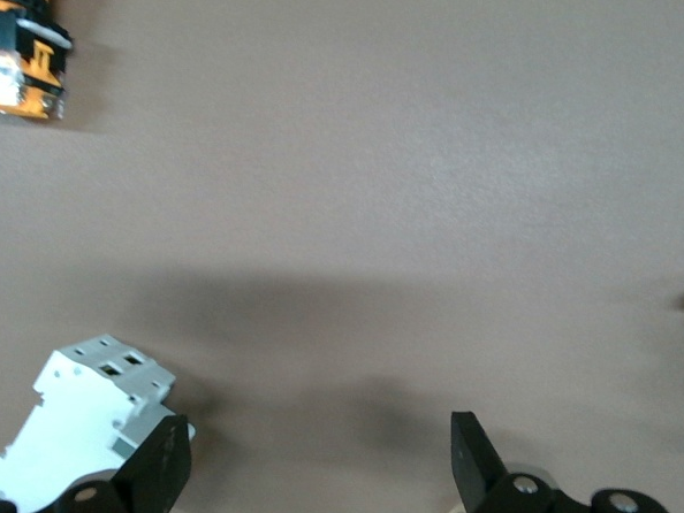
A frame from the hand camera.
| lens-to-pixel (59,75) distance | 21.7 cm. |
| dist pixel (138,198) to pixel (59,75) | 7.0 cm. |
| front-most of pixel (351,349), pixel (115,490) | Pixel (115,490). |
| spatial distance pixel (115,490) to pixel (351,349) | 12.2 cm. |
